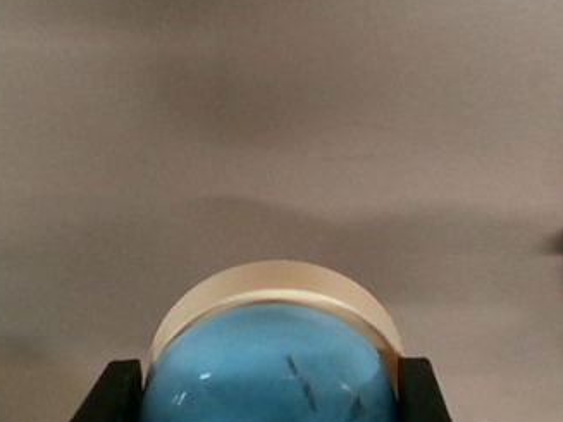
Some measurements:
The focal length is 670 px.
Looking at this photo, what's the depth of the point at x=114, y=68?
18.8cm
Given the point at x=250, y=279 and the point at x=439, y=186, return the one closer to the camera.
The point at x=250, y=279
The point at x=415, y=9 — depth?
17.6cm
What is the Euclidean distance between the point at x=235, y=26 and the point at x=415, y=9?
5.0cm
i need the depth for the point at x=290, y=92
18.8cm
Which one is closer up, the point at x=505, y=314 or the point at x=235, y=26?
The point at x=235, y=26
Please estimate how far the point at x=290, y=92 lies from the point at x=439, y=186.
5.3cm
